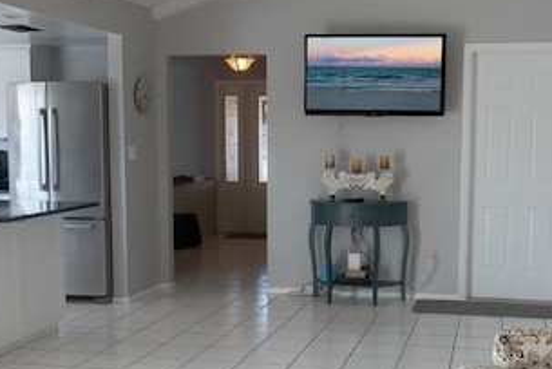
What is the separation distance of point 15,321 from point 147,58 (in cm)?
269

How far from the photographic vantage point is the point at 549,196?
627 centimetres

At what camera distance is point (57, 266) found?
5.53 m

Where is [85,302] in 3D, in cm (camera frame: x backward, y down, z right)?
(-651, 95, -152)

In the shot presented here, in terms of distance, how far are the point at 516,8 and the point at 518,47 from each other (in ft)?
1.00

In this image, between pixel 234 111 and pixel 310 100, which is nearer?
pixel 310 100

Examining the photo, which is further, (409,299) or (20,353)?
(409,299)

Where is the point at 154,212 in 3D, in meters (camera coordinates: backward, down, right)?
(-7.00, 0.25, -1.04)

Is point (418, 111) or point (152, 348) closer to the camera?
point (152, 348)

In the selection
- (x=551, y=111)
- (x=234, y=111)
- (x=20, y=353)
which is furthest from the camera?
(x=234, y=111)

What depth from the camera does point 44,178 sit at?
21.2 ft

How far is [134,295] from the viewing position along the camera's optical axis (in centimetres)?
666

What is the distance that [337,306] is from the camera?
636 centimetres

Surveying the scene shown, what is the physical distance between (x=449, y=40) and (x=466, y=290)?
2.02 metres

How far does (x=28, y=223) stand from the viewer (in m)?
5.18

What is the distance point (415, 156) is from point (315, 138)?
33.1 inches

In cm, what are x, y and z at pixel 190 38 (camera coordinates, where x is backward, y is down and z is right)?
(-697, -124, -72)

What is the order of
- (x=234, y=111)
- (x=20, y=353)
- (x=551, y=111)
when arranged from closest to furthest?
(x=20, y=353) < (x=551, y=111) < (x=234, y=111)

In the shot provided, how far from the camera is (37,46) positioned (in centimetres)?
724

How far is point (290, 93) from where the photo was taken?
6738 millimetres

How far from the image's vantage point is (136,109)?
6.65m

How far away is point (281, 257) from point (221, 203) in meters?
4.14

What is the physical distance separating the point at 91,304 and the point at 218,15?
2607 mm
